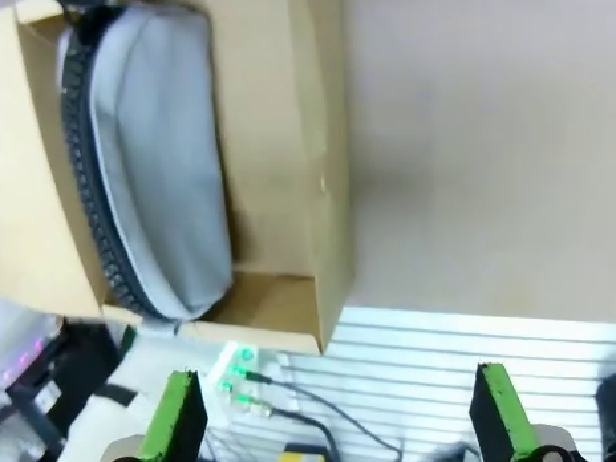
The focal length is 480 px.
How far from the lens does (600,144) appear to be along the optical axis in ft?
0.86

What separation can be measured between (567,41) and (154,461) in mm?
287

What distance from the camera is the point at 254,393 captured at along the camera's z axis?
2.051 ft

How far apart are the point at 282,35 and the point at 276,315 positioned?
18.5cm

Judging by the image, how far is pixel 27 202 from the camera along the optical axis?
0.32 metres

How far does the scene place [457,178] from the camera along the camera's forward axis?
0.30 m

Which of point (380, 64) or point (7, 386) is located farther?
point (7, 386)

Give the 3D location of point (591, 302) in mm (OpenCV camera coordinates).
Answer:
(209, 50, 312)

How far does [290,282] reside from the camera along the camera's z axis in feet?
1.20

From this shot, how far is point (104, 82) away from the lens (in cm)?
24.1

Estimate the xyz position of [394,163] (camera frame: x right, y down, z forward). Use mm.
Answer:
(57, -44, 313)

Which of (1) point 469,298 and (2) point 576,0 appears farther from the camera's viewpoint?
(1) point 469,298

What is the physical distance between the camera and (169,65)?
26.9 cm

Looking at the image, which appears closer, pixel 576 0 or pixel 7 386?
pixel 576 0

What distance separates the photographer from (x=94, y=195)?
253mm

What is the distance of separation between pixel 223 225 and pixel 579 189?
0.24m

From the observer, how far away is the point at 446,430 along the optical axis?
61.0cm

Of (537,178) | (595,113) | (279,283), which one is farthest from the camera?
(279,283)

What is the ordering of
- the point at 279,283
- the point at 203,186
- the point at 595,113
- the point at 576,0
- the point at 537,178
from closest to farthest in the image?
the point at 576,0 < the point at 595,113 < the point at 537,178 < the point at 203,186 < the point at 279,283

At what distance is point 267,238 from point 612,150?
0.835ft

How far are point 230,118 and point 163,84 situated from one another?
68 mm

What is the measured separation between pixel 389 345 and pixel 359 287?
9.17 inches

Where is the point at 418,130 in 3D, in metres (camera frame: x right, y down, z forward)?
(0.070, -0.064, 0.297)
